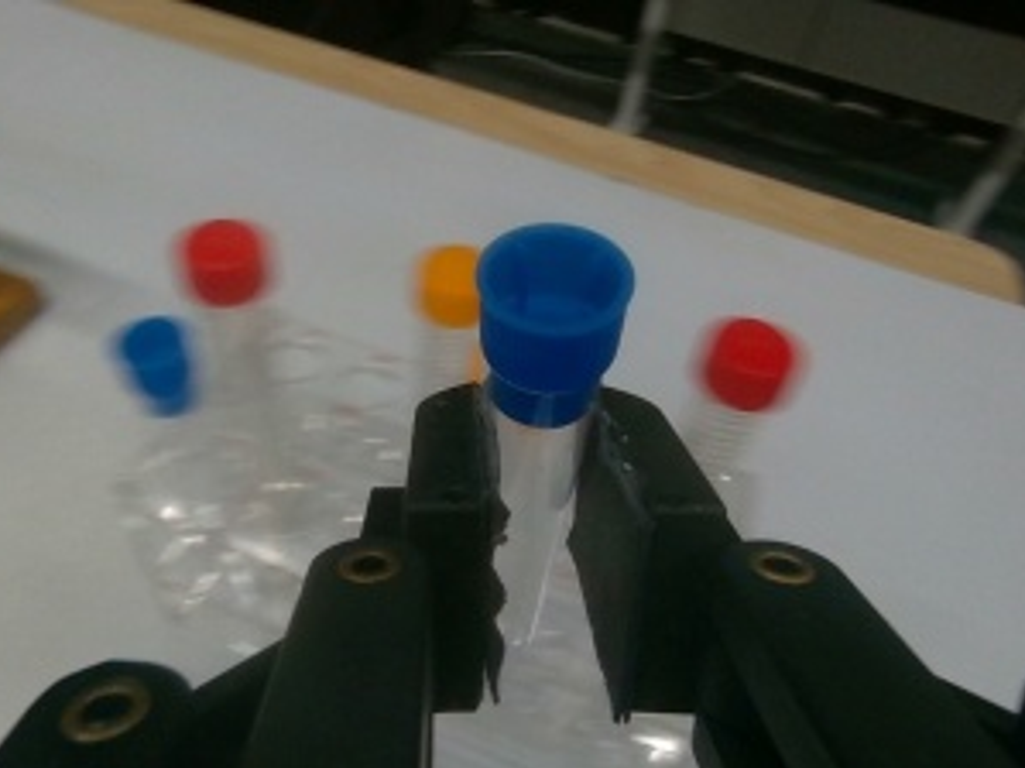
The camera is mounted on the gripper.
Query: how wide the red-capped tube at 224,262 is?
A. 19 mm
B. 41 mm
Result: A
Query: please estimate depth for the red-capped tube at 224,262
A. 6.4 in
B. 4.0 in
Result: A
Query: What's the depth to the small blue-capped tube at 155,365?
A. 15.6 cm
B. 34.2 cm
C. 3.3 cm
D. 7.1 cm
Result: A
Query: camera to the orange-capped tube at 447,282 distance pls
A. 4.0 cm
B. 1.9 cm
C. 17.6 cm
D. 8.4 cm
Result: C
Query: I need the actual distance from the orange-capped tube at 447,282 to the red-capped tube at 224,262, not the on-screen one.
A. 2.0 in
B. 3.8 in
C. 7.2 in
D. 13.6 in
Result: A
